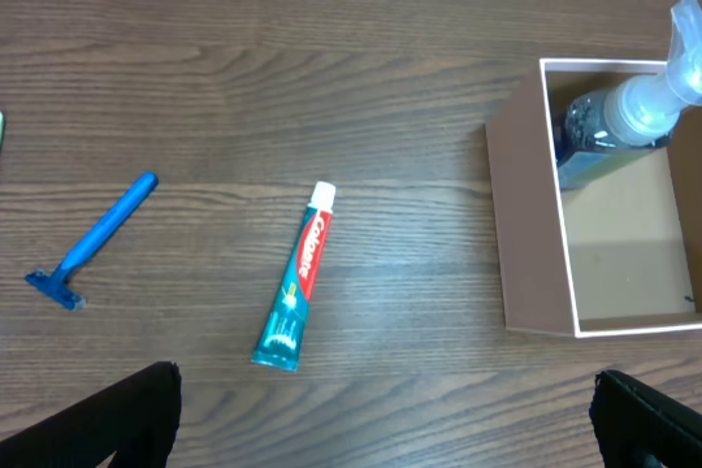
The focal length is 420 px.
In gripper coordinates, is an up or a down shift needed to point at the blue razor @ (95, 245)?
Down.

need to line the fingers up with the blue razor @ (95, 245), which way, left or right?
Left.

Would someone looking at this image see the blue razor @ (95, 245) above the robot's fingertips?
Yes.

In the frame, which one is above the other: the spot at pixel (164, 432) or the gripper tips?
The gripper tips.

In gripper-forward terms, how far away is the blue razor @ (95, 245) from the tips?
0.203 m.

